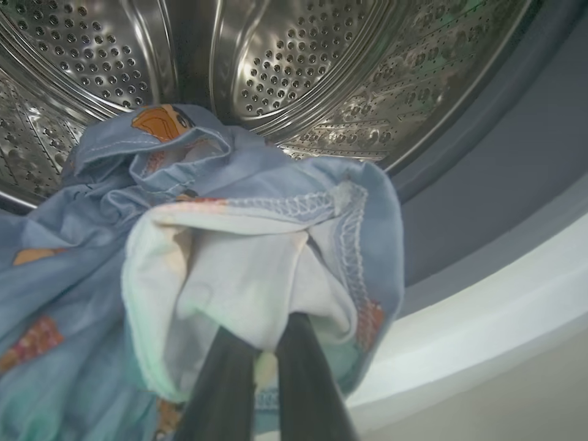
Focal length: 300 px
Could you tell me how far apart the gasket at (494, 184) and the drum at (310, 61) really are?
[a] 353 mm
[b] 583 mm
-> a
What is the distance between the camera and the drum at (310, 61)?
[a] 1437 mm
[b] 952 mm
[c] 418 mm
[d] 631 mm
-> c
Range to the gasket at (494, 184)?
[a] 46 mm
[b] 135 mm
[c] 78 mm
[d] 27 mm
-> b
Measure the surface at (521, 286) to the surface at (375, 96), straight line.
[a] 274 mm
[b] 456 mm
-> a
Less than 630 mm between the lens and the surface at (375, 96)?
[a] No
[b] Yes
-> b
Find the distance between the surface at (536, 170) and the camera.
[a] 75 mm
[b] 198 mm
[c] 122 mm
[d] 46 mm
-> c
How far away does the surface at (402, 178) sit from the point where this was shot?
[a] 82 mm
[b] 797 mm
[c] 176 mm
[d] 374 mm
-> c
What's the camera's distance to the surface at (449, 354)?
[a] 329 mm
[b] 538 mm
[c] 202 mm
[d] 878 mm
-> c
